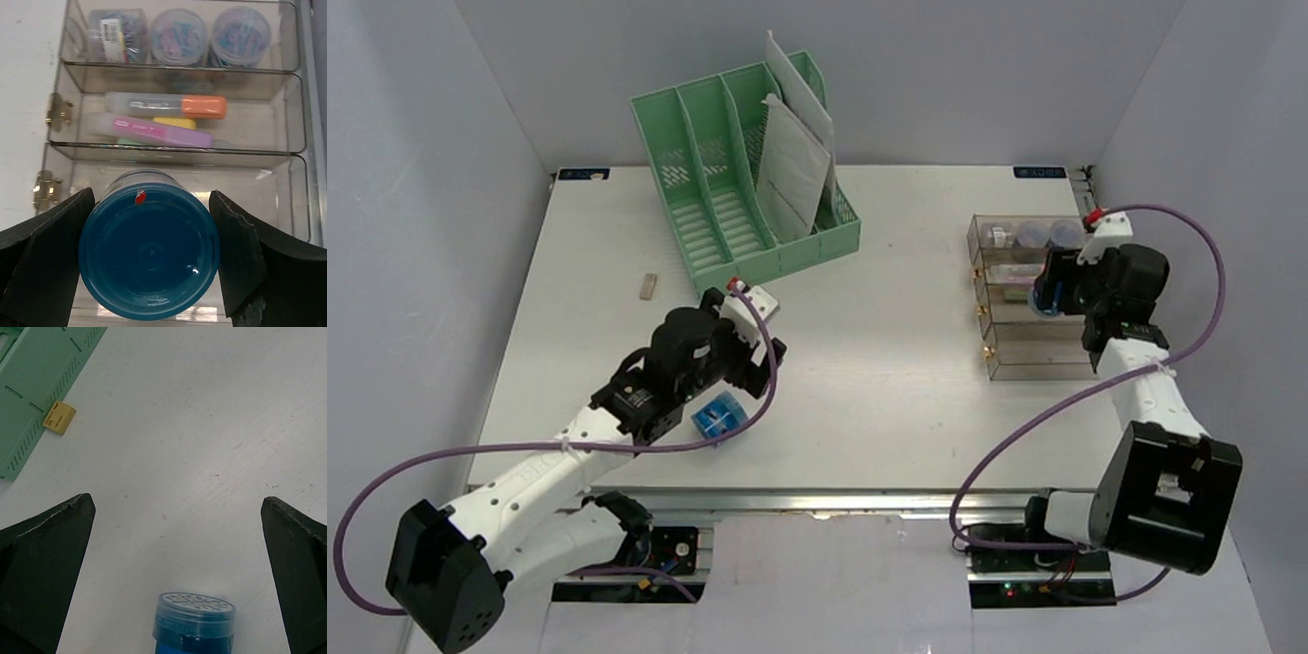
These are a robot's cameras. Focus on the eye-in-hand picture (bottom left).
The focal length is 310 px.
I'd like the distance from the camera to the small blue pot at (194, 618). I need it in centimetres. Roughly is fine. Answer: ~22 centimetres
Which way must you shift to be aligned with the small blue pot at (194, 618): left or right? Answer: right
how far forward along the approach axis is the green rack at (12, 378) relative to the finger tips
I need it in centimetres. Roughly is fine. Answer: ~15 centimetres
